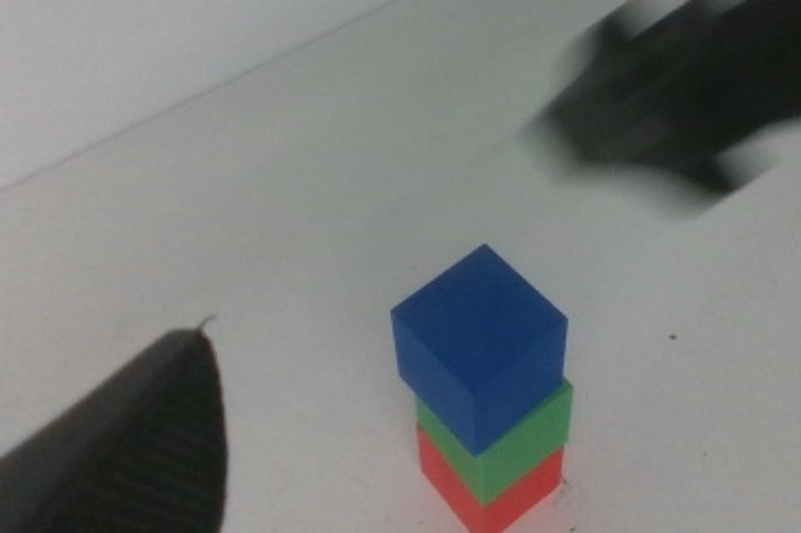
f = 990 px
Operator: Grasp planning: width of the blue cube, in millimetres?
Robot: 71
